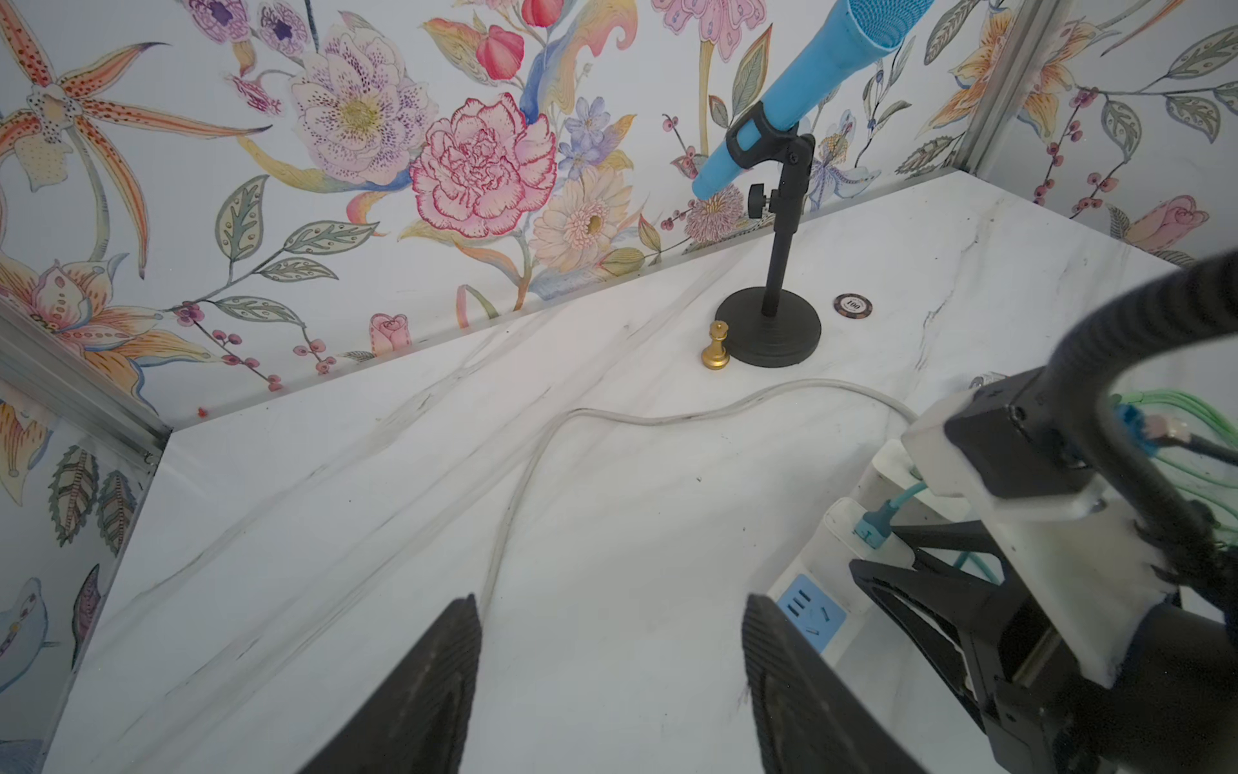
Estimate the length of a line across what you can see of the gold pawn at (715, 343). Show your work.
True span ~ 4.8 cm
Endpoints: (715, 320), (715, 369)
Span in pixels = 369 - 320 = 49 px
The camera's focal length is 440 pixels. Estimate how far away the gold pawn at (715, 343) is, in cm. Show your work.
Depth = focal length * true span / span in pixels = 440 * 4.8 / 49 = 43.1 cm
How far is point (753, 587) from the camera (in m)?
0.317
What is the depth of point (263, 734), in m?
0.286
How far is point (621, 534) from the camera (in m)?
0.351
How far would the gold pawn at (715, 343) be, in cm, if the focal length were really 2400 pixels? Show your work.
Depth = focal length * true span / span in pixels = 2400 * 4.8 / 49 = 235.1 cm
